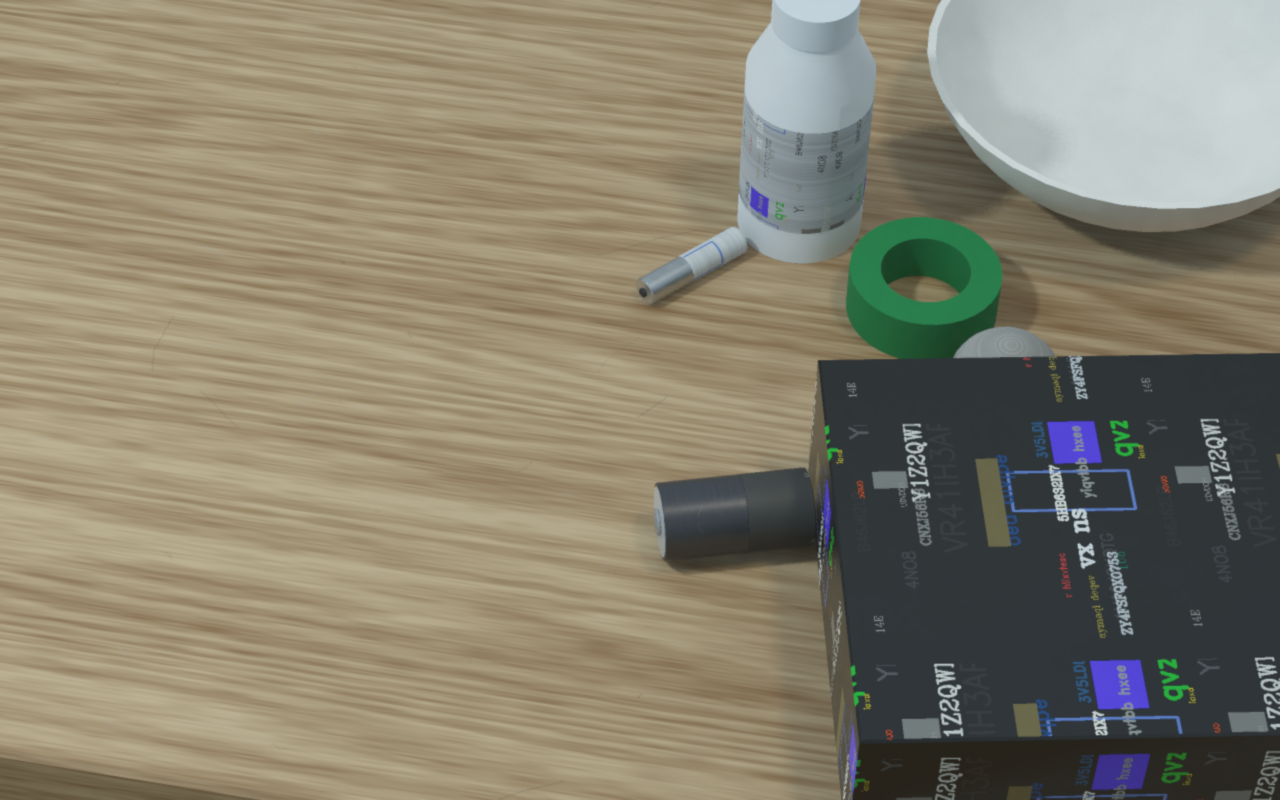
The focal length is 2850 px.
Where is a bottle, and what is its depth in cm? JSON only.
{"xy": [806, 131], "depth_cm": 99.1}
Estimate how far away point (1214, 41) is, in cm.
109.9
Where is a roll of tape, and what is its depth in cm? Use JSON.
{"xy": [924, 257], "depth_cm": 102.8}
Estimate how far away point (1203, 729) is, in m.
0.83
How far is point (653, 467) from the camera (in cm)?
97.0
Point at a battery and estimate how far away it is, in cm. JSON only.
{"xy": [734, 514], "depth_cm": 92.7}
